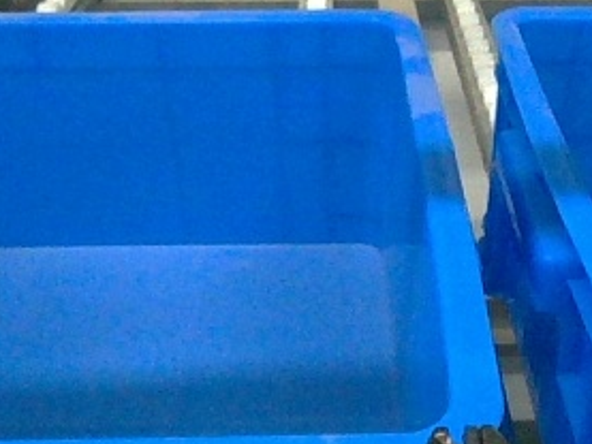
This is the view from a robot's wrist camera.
Estimate the distance that separates the spot at (516, 77) and the spot at (355, 94). (Unit: centimetres) Use a full sentence. The distance from the spot at (516, 77) to the spot at (355, 94) is 11.4 centimeters.
the camera and the spot at (456, 310) less than 20 centimeters apart? no
Is the spot at (355, 94) more remote from the camera than the spot at (516, 77)? yes
How far is the spot at (276, 357) from where the picture was taken? (Unit: centimetres) Use a full sentence. From the lens, the spot at (276, 357) is about 49.7 centimeters away.
Depth estimate for the spot at (214, 129), please. (Unit: centimetres) Use a full sentence. The spot at (214, 129) appears at a camera distance of 52.8 centimeters.
